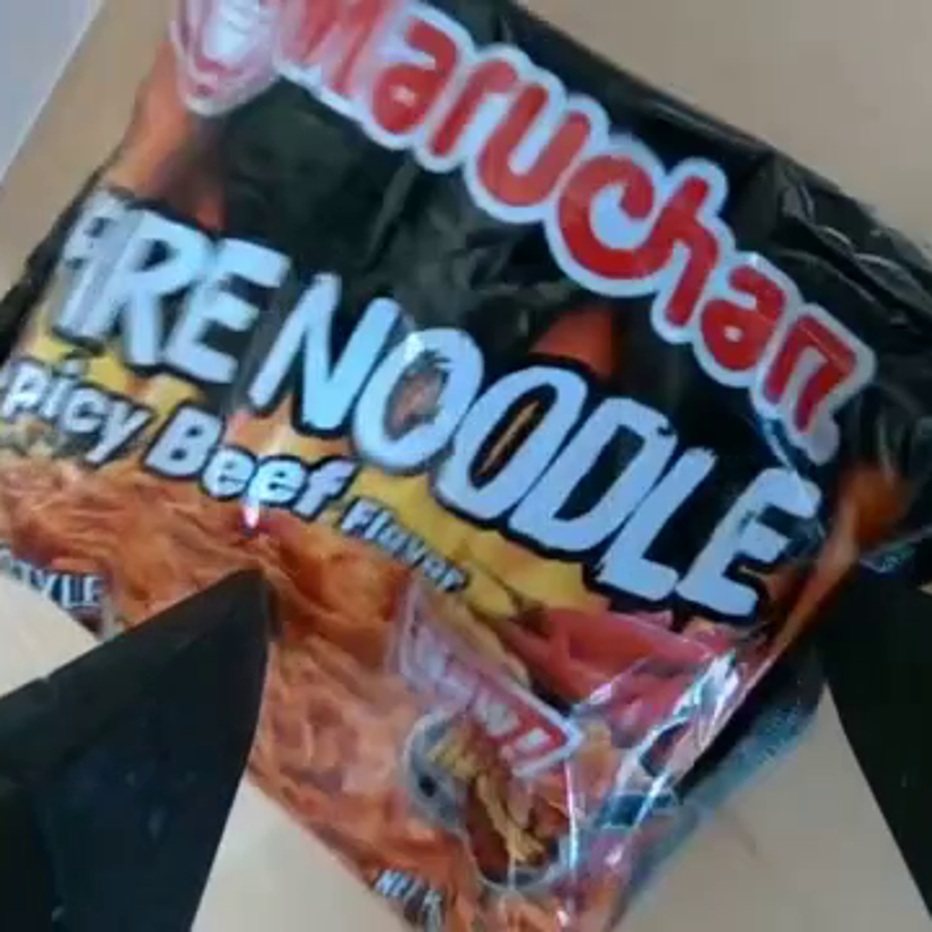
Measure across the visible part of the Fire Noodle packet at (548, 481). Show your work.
Real span ≈ 9.8 cm
Endpoints: (325, 840), (759, 144)
Span in pixels = sqrt((759 - 325)^2 + (840 - 144)^2) = 820 px
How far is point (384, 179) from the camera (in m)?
0.088
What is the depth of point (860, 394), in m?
0.089
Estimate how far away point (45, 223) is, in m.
0.159
